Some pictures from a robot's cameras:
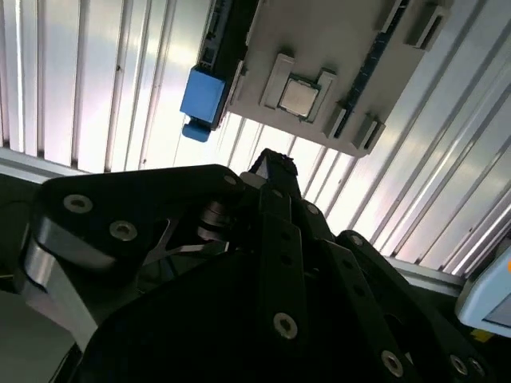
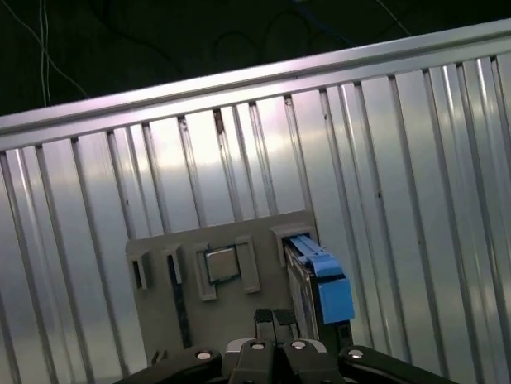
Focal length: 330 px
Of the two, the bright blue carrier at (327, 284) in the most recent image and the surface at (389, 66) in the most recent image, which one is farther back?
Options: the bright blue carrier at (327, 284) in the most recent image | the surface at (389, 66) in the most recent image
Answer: the surface at (389, 66) in the most recent image
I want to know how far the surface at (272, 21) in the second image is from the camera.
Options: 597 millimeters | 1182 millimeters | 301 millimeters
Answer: 1182 millimeters
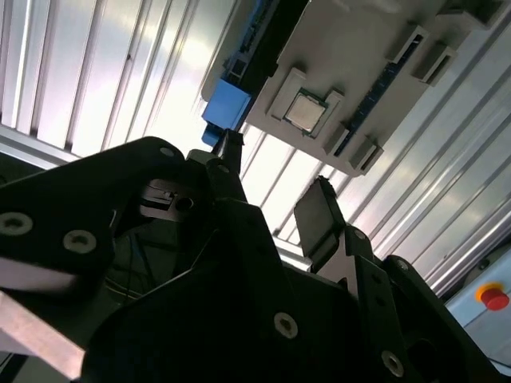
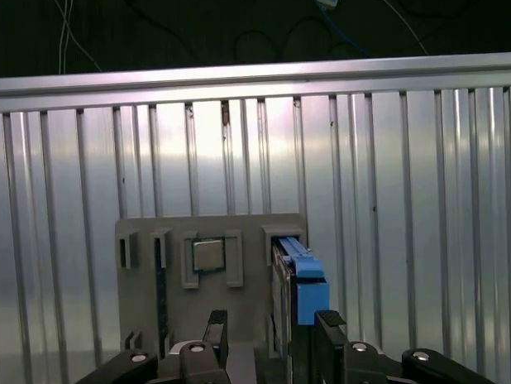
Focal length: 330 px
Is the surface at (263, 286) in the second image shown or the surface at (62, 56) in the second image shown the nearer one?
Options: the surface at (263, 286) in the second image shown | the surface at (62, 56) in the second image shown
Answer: the surface at (263, 286) in the second image shown
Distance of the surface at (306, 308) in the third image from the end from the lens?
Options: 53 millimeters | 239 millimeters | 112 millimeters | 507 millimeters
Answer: 239 millimeters
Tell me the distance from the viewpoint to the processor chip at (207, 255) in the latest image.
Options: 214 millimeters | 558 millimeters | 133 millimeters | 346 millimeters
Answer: 346 millimeters
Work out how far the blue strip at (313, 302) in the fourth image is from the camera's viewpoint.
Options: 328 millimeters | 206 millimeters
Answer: 206 millimeters
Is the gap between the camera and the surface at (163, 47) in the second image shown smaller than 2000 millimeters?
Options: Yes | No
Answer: Yes
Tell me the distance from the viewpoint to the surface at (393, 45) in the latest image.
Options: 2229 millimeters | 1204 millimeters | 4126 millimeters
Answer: 1204 millimeters
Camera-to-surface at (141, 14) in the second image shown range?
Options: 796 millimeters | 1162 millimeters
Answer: 1162 millimeters
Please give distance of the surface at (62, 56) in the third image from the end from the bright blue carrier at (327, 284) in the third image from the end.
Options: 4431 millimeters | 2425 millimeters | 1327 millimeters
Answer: 1327 millimeters
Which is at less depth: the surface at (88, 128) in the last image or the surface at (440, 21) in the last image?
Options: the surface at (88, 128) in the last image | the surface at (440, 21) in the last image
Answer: the surface at (88, 128) in the last image
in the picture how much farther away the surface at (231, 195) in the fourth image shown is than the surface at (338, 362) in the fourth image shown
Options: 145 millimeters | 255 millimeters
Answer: 255 millimeters
